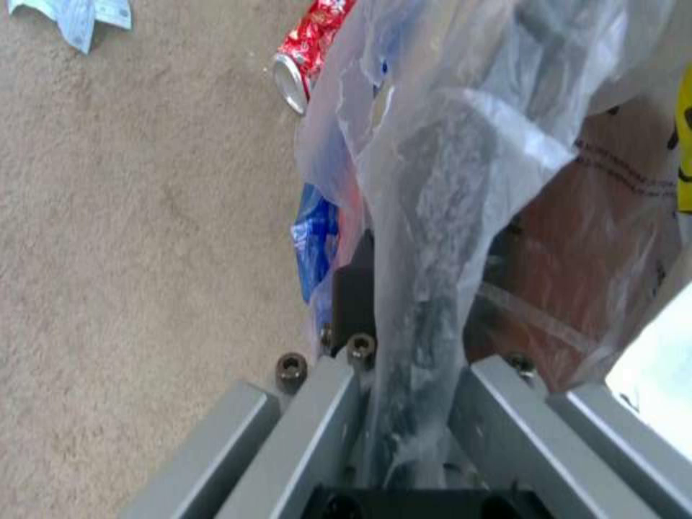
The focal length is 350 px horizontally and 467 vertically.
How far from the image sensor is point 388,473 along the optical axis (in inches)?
3.44

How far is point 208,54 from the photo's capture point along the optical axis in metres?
0.37

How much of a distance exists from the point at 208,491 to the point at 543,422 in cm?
6.7

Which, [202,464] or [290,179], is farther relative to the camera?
[290,179]

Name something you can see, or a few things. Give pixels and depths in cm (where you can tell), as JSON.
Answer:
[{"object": "red soda can", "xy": [311, 46], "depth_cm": 35.2}, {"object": "light-blue scrap", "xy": [73, 18]}]

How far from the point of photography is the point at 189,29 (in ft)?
1.19

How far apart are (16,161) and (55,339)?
134 mm

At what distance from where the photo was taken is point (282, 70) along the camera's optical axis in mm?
349

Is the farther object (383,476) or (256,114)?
(256,114)

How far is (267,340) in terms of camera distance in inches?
14.94

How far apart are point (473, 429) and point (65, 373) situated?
40.4 centimetres

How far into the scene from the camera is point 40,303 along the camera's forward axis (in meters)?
0.34

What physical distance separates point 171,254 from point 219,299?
59mm

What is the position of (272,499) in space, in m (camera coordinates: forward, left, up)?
(0.061, 0.013, -0.032)

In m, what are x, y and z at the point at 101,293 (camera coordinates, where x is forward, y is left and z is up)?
(0.349, 0.244, -0.027)

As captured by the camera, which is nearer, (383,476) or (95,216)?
(383,476)

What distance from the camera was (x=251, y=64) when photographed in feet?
1.23

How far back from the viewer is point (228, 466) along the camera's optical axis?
0.229 ft
